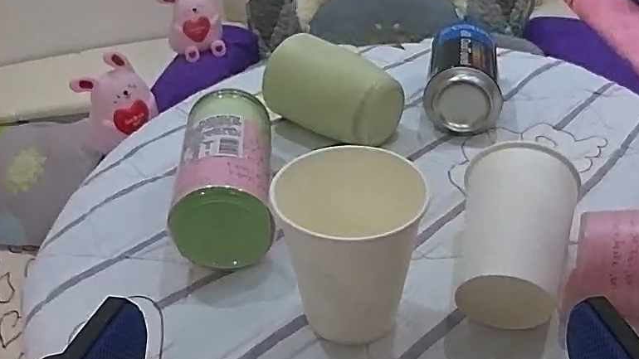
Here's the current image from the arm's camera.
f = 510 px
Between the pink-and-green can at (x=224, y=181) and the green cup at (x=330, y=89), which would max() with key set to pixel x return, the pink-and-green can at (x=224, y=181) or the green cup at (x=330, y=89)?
the green cup
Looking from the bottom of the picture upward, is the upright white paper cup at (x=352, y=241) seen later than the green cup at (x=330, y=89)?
no
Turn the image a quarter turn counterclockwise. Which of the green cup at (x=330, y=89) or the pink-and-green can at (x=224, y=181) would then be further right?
the pink-and-green can
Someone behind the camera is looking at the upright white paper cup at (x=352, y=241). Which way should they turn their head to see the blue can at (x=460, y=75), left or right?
right
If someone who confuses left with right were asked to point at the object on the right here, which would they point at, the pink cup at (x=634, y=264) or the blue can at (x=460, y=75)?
the blue can
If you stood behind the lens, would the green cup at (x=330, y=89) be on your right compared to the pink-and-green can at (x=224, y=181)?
yes
